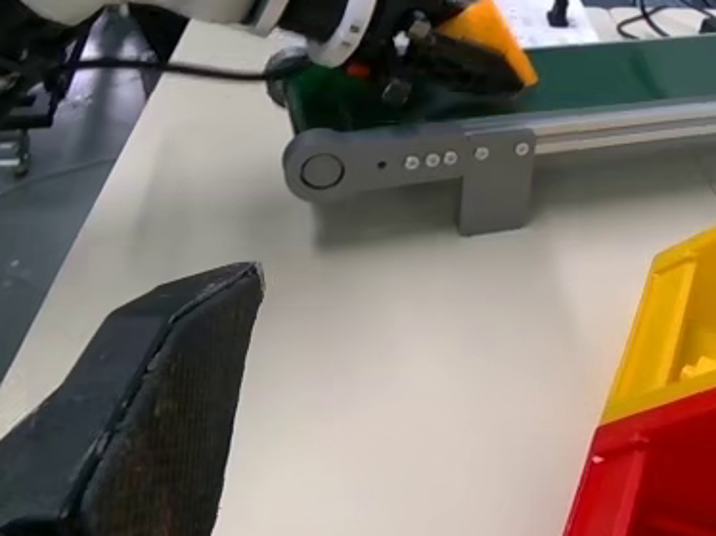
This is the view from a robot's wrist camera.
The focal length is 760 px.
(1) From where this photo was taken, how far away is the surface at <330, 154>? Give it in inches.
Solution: 14.8 inches.
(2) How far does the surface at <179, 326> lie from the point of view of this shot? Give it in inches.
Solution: 3.1 inches.
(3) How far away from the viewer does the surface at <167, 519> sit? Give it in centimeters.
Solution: 7.4 centimeters.
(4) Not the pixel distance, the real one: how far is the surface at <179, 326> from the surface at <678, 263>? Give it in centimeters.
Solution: 31.8 centimeters.
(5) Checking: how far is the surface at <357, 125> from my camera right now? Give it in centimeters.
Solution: 39.1 centimeters.
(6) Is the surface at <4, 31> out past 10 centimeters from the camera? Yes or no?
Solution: Yes.
